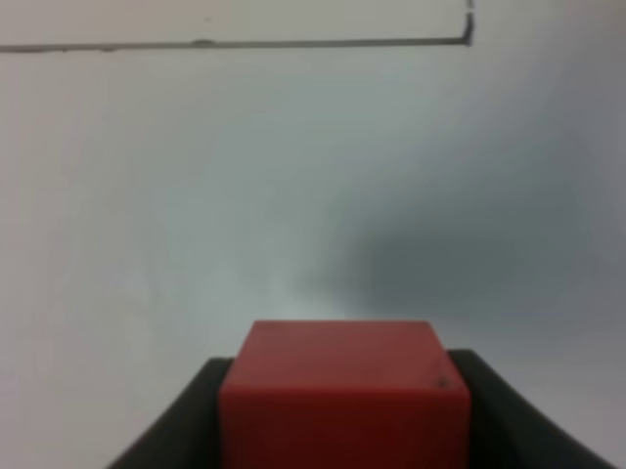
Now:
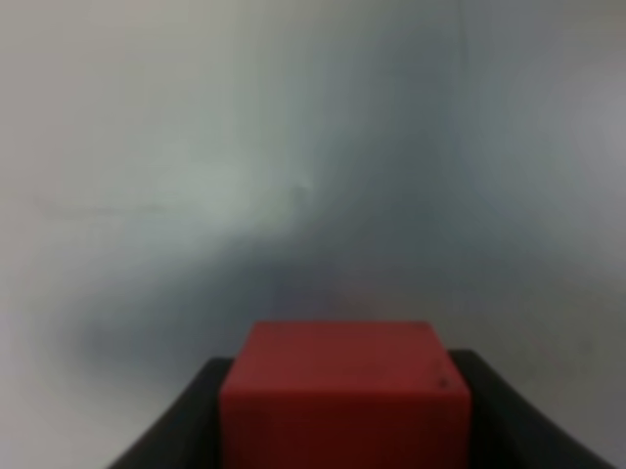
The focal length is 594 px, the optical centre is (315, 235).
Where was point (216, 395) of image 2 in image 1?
on the gripper
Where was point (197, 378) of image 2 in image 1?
on the gripper
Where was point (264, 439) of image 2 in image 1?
moved
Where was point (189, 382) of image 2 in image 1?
on the gripper
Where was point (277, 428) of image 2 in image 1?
moved
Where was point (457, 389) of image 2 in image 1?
on the gripper
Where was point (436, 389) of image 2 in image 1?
on the gripper
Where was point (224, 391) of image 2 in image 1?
on the gripper
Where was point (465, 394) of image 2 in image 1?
on the gripper
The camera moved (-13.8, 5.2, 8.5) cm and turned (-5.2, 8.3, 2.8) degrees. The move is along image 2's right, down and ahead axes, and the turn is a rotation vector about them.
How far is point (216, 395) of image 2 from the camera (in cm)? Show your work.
Same point in image 1: it moves with the camera, so can't triangulate
Depth by eye ~ 10.3 cm
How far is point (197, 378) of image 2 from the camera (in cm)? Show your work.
Same point in image 1: it moves with the camera, so can't triangulate
Depth by eye ~ 10.6 cm
